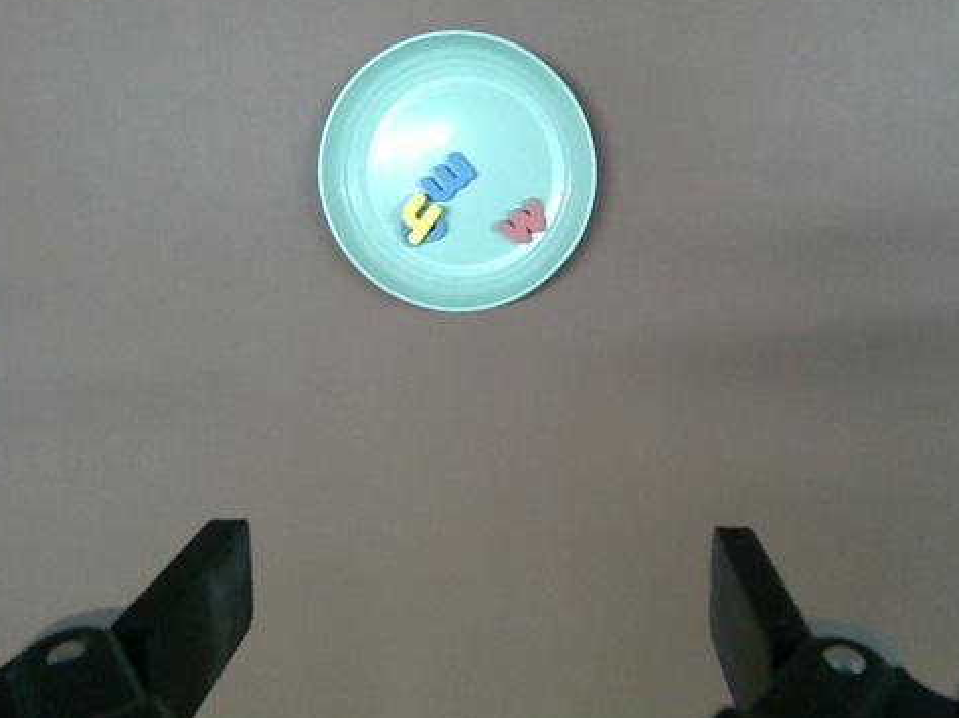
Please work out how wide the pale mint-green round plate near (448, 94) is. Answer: ~19.9 cm
